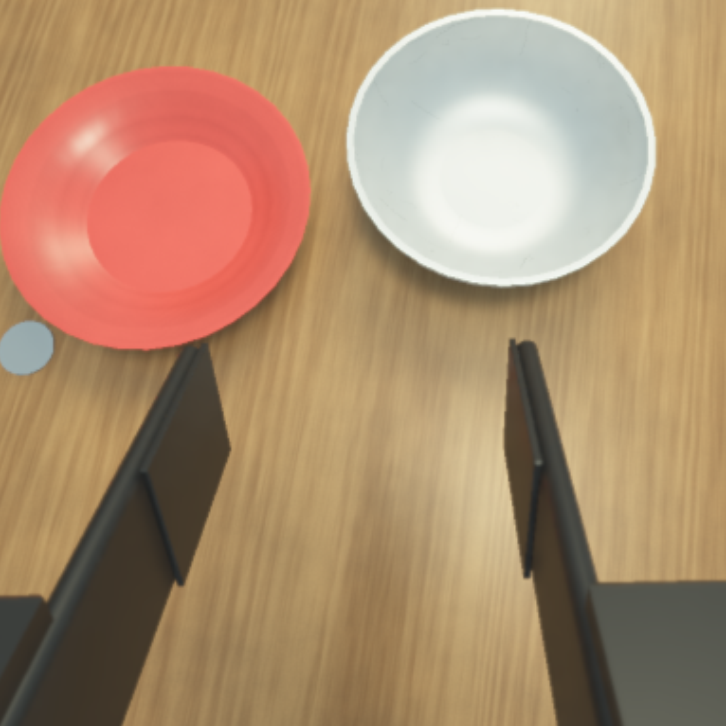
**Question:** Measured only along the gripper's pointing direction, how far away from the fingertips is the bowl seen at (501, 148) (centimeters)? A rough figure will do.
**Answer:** 25 cm

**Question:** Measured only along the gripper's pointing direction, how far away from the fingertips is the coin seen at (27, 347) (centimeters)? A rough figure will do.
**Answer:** 18 cm

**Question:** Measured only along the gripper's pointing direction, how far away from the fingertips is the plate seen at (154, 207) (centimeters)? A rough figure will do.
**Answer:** 23 cm

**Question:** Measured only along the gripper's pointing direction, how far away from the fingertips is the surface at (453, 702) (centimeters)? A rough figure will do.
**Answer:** 7 cm

